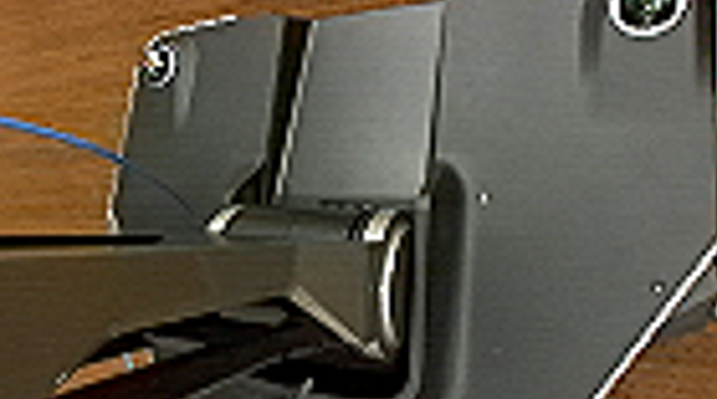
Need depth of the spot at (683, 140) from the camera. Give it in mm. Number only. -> 344
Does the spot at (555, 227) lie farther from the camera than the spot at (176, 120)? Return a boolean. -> False
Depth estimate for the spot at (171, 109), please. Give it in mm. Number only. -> 586
